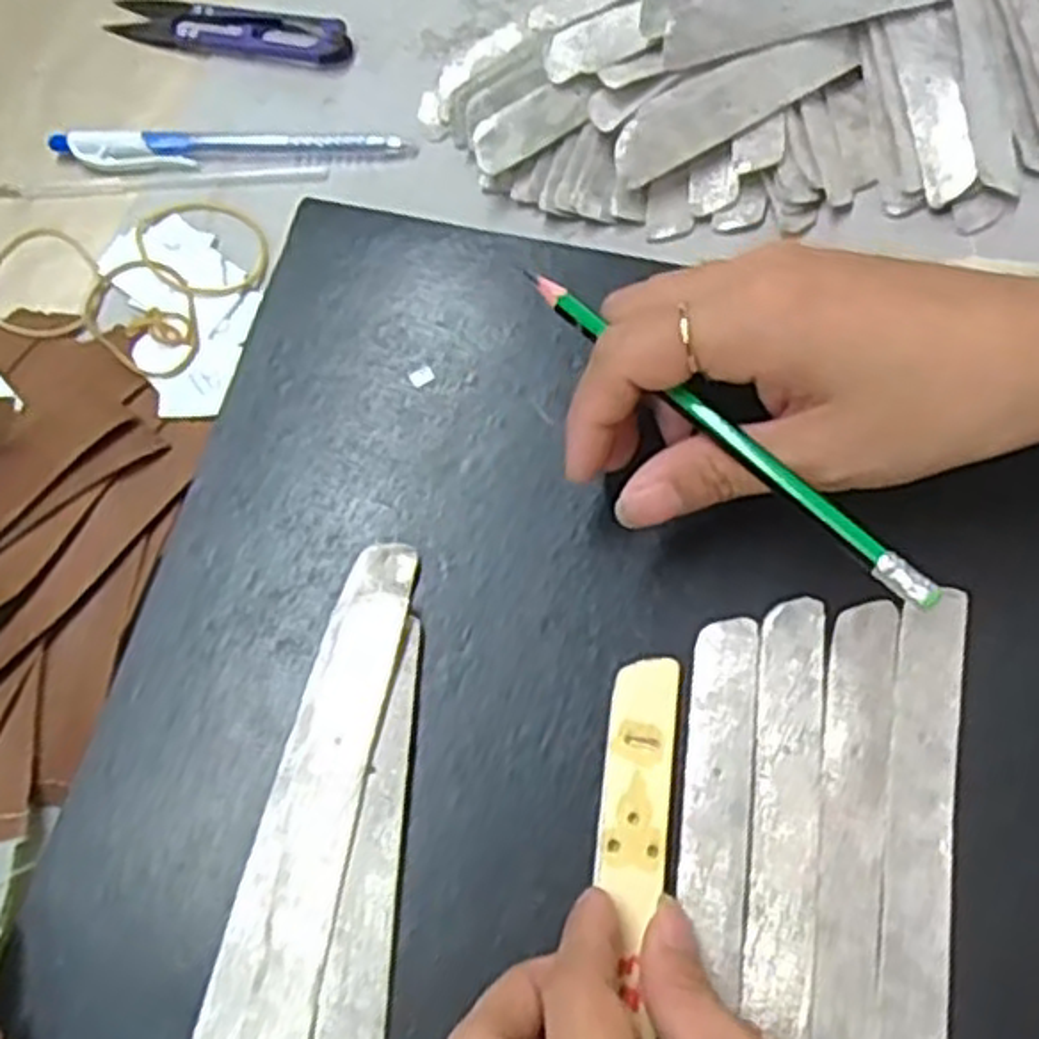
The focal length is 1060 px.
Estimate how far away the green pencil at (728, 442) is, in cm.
28.3
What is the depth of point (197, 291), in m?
0.386
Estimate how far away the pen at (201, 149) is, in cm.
40.0
